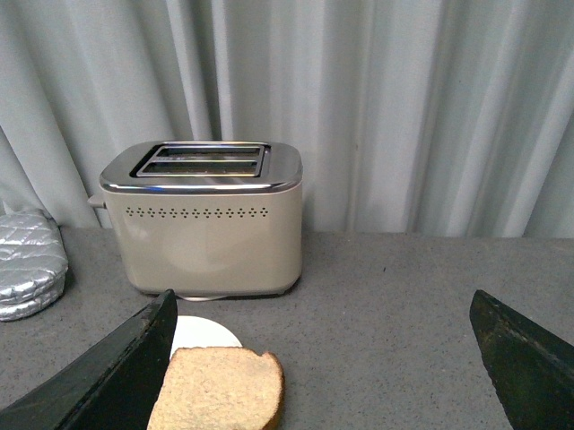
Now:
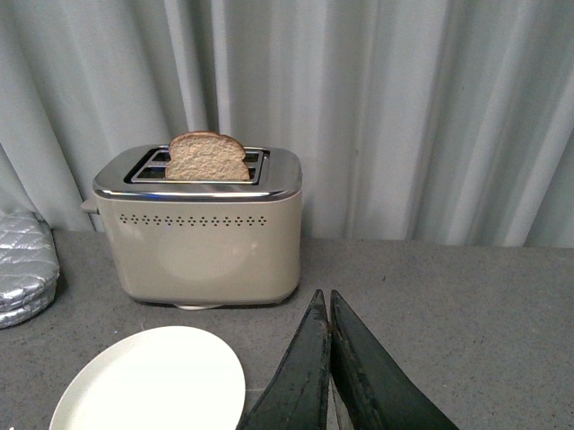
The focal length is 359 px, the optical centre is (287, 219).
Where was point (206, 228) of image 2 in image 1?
[210, 220]
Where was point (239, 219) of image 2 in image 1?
[241, 210]
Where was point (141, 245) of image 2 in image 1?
[147, 238]
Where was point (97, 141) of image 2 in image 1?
[102, 139]
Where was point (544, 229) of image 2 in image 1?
[543, 220]
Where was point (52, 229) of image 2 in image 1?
[59, 226]
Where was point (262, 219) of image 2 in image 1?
[264, 210]
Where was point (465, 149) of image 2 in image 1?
[463, 141]
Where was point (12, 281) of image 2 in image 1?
[22, 275]
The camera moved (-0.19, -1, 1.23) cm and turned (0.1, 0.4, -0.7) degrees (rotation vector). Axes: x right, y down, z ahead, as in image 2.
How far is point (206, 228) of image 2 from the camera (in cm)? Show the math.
In image 1: (210, 220)
Lens distortion: small
Corrected for the turn = (210, 220) rotated by (-0.1, -0.4, 0.7) degrees = (207, 220)
Parallax in y = 220 − 228 = -8 px, too small to triangulate
Estimated depth ≈ 41.7 cm
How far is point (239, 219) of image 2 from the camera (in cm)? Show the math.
In image 1: (241, 210)
Lens distortion: small
Corrected for the turn = (241, 210) rotated by (-0.1, -0.4, 0.7) degrees = (239, 210)
Parallax in y = 210 − 219 = -9 px, too small to triangulate
Estimated depth ≈ 41.1 cm
